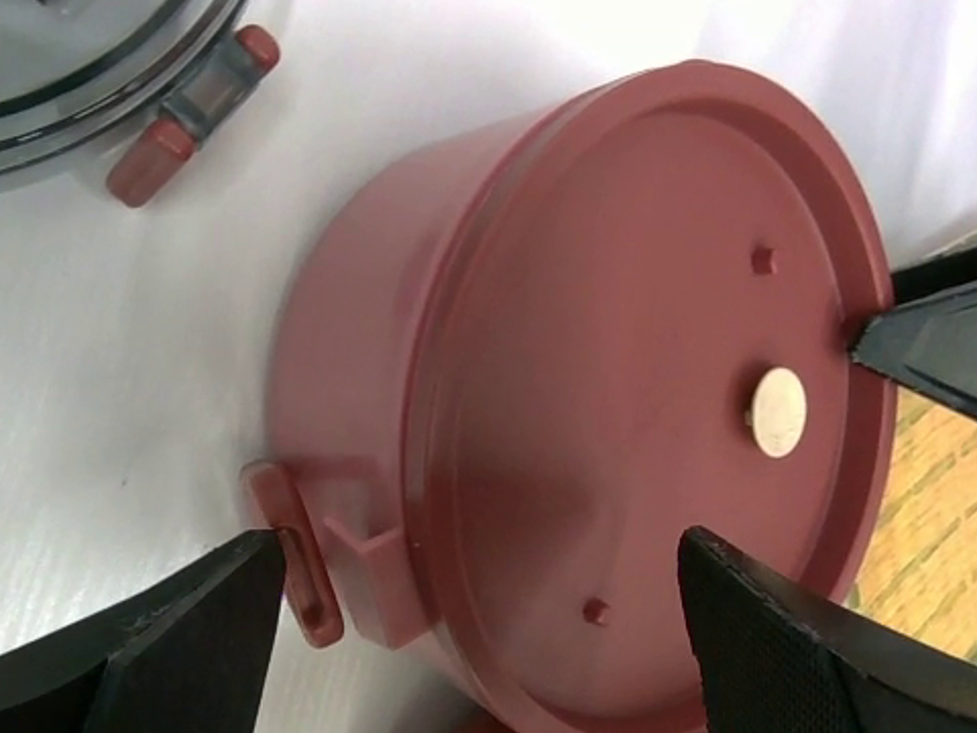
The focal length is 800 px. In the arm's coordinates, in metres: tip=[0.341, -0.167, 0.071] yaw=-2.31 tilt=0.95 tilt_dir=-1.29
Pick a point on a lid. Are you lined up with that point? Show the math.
Lid: pixel (636, 375)
Where the gripper would land if lowered straight down: (473, 549)
Error right in the picture ≈ 0.035 m
Error up in the picture ≈ 0.032 m
Picture right, in the arm's axes = (cos(yaw), sin(yaw)) = (cos(-2.31), sin(-2.31)) = (-0.674, -0.739)
Picture up, in the arm's axes = (-sin(yaw), cos(yaw)) = (0.739, -0.674)
Move = error right × picture right + error up × picture up = 0.035 × (-0.674, -0.739) + 0.032 × (0.739, -0.674) = (0.000, -0.047) m
New position = tip + move = (0.341, -0.167) + (0.000, -0.047) = (0.341, -0.214) m
Length of the move = √(0.000² + (-0.047)²) = 0.047 m
Lined up (within 0.02 m)? 0.047 ≥ 0.02, so no
